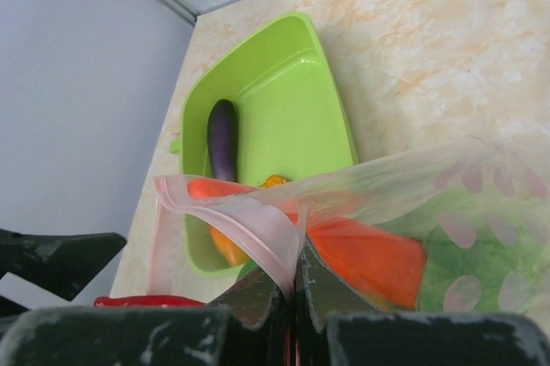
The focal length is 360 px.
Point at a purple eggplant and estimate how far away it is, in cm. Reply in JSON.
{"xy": [223, 126], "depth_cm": 60.4}
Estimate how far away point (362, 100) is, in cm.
50.4
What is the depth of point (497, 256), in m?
0.322
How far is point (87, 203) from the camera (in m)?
0.742
